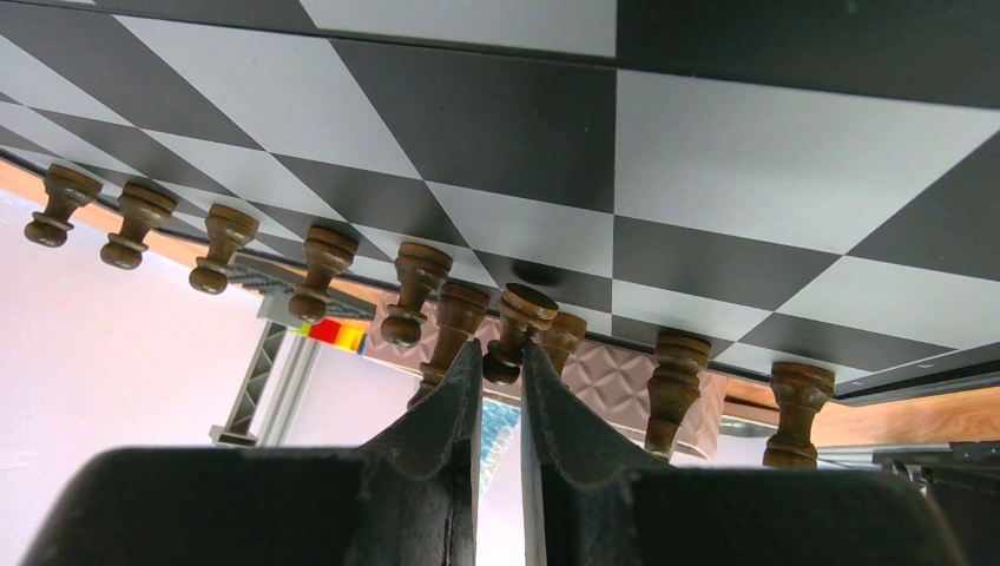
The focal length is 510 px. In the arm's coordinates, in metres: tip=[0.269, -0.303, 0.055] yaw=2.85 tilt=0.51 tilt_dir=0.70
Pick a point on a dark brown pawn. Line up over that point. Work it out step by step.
Dark brown pawn: pixel (519, 326)
Going straight down, the gripper lands at: (522, 289)
Gap right in the image ≈ 0.003 m
Gap up in the image ≈ 0.014 m (measured parallel to the ground, though from here the point appears below the landing spot)
Image right, in the arm's axes = (cos(yaw), sin(yaw)) = (cos(2.85), sin(2.85)) = (-0.958, 0.287)
Image up, in the arm's axes = (-sin(yaw), cos(yaw)) = (-0.287, -0.958)
Move = gap right × image right + gap up × image up = 0.003 × (-0.958, 0.287) + 0.014 × (-0.287, -0.958) = (-0.007, -0.013) m
Target = tip + move = (0.269, -0.303) + (-0.007, -0.013) = (0.262, -0.316) m
Distance to move = √((-0.007)² + (-0.013)²) = 0.015 m
Lined up to begin with (within 0.02 m)? 0.015 < 0.02, so yes
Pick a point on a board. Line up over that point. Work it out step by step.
Board: pixel (730, 153)
Going straight down, the gripper lands at: (522, 289)
Gap right in the image ≈ 0.023 m
Gap up in the image ≈ 0.095 m
Image right, in the arm's axes = (cos(yaw), sin(yaw)) = (cos(2.85), sin(2.85)) = (-0.958, 0.287)
Image up, in the arm's axes = (-sin(yaw), cos(yaw)) = (-0.287, -0.958)
Move = gap right × image right + gap up × image up = 0.023 × (-0.958, 0.287) + 0.095 × (-0.287, -0.958) = (-0.049, -0.084) m
Target = tip + move = (0.269, -0.303) + (-0.049, -0.084) = (0.220, -0.387) m
Distance to move = √((-0.049)² + (-0.084)²) = 0.097 m
Lined up to begin with (within 0.02 m)? 0.097 ≥ 0.02, so no
